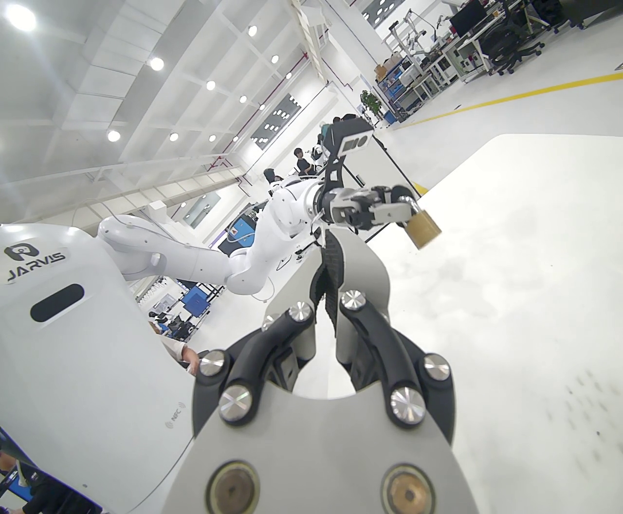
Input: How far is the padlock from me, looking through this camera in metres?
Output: 0.27
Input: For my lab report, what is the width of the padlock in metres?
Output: 0.03
